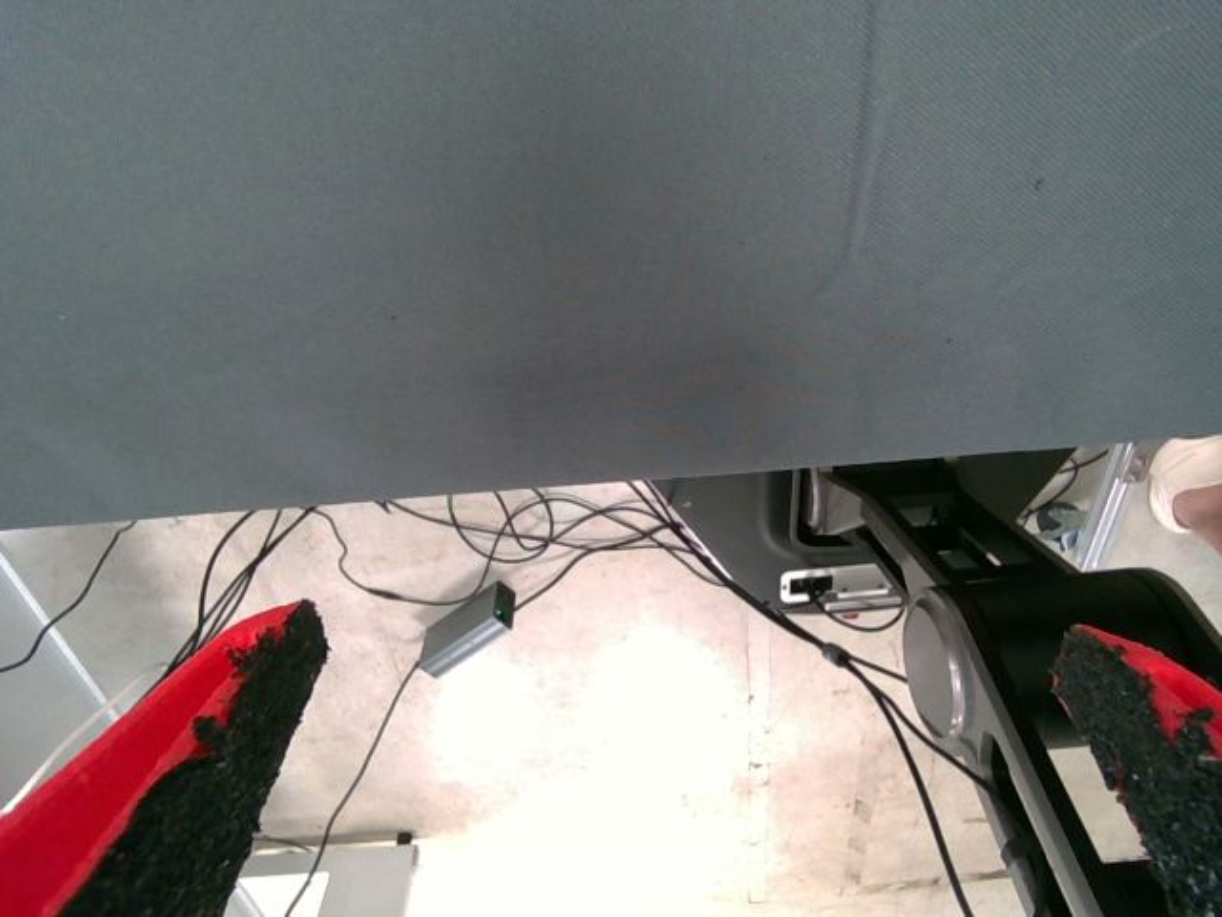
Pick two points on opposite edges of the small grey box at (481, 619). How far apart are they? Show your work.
Physical size ≈ 22.7 cm
Opposite edges: (420, 660), (514, 598)
Size in the image = √((514 - 420)² + (660 - 598)²) = 113 px
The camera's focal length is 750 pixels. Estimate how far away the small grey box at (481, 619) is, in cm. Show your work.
Depth = focal length · physical size / size in the image = 750 · 22.7 / 113 = 150.7 cm
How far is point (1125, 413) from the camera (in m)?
0.23
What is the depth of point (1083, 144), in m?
0.19
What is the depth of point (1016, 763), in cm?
44.4
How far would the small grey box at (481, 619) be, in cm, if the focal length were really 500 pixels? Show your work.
Depth = focal length · physical size / size in the image = 500 · 22.7 / 113 = 100.4 cm
